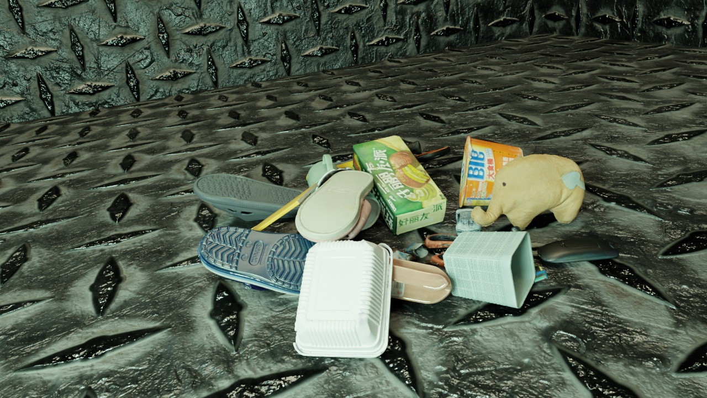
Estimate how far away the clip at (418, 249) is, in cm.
91.1
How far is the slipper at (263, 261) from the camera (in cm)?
85.6
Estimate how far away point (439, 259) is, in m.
0.891
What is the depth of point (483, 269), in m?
0.733
